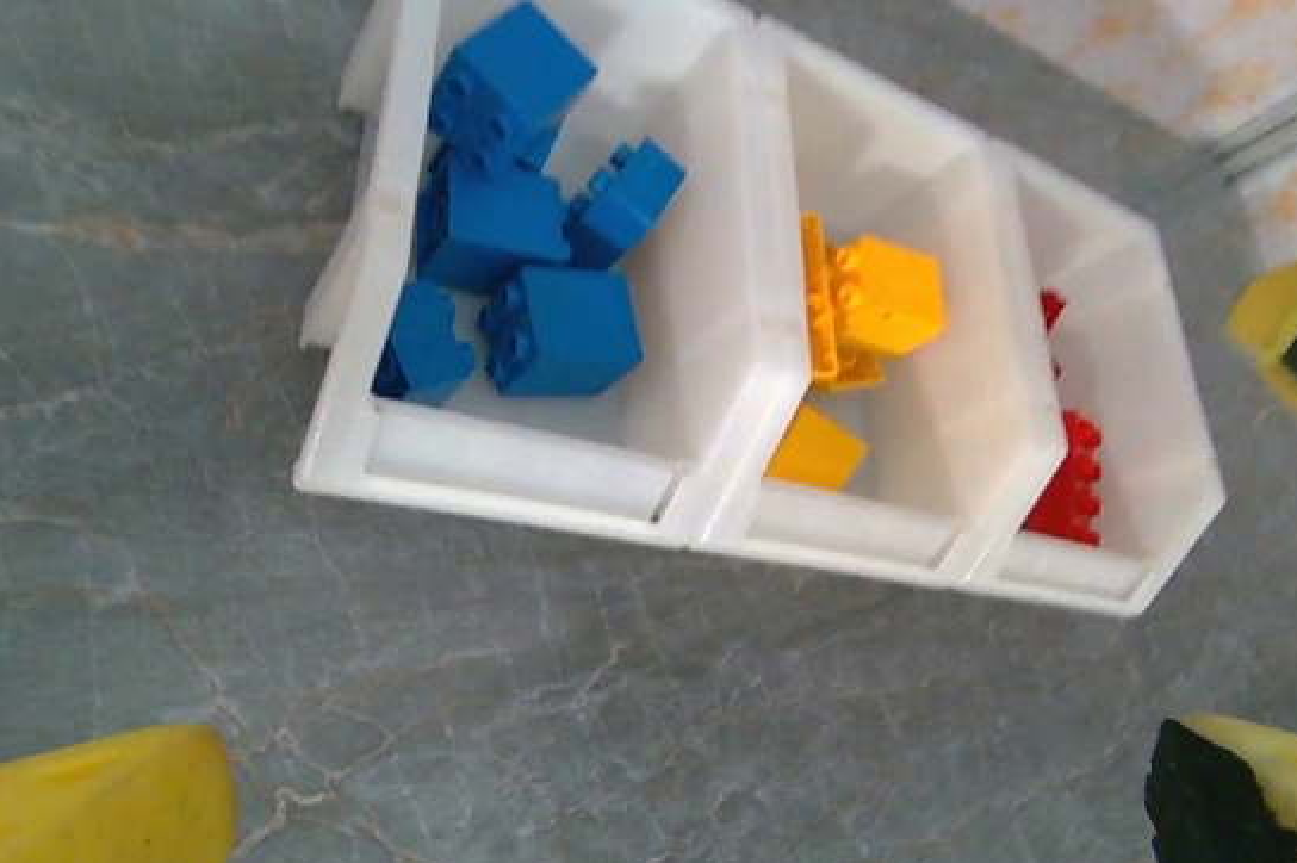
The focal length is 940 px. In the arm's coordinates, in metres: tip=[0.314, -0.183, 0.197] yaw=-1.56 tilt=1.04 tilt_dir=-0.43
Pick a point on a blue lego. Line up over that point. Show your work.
Blue lego: at (559, 325)
Spot straight below the gripper: (260, 825)
Error right in the picture ≈ 0.056 m
Error up in the picture ≈ 0.142 m
Picture right, in the arm's axes = (cos(yaw), sin(yaw)) = (cos(-1.56), sin(-1.56)) = (0.011, -1.000)
Picture up, in the arm's axes = (-sin(yaw), cos(yaw)) = (1.000, 0.011)
Move = error right × picture right + error up × picture up = 0.056 × (0.011, -1.000) + 0.142 × (1.000, 0.011) = (0.143, -0.054) m
New position = tip + move = (0.314, -0.183) + (0.143, -0.054) = (0.457, -0.237) m
Distance to move = √(0.143² + (-0.054)²) = 0.153 m
Lined up before moving (within 0.02 m)? 0.153 ≥ 0.02, so no
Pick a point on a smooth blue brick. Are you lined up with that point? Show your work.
Smooth blue brick: at (628, 194)
Spot straight below the gripper: (260, 825)
Error right in the picture ≈ 0.070 m
Error up in the picture ≈ 0.188 m
Picture right, in the arm's axes = (cos(yaw), sin(yaw)) = (cos(-1.56), sin(-1.56)) = (0.011, -1.000)
Picture up, in the arm's axes = (-sin(yaw), cos(yaw)) = (1.000, 0.011)
Move = error right × picture right + error up × picture up = 0.070 × (0.011, -1.000) + 0.188 × (1.000, 0.011) = (0.189, -0.068) m
New position = tip + move = (0.314, -0.183) + (0.189, -0.068) = (0.503, -0.251) m
Distance to move = √(0.189² + (-0.068)²) = 0.201 m
Lined up (within 0.02 m)? 0.201 ≥ 0.02, so no
